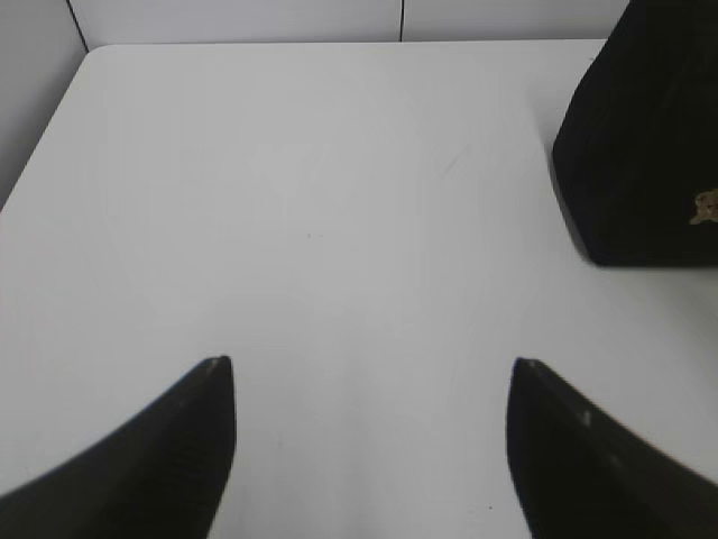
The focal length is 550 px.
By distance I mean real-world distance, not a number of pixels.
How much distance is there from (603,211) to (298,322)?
235 mm

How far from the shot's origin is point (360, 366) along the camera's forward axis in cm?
35.0

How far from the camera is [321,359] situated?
1.158 ft

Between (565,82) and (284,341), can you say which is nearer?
(284,341)

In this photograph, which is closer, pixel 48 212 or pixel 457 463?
pixel 457 463

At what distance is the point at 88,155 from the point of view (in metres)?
0.495

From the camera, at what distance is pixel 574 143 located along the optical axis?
0.453 m

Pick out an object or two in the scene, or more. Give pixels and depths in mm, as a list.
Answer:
- bag (640,135): 372 mm

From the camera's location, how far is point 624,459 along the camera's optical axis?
0.263ft

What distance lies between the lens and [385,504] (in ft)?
0.961

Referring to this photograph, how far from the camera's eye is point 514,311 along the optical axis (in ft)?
1.252

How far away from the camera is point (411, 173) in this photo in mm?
485

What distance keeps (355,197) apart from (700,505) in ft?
1.323

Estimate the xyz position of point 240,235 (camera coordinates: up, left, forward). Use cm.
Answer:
(1.2, 9.2, 42.9)

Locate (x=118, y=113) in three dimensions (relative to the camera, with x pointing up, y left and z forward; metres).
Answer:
(0.134, 0.234, 0.541)

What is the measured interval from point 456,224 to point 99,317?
269mm

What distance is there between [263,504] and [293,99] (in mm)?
398
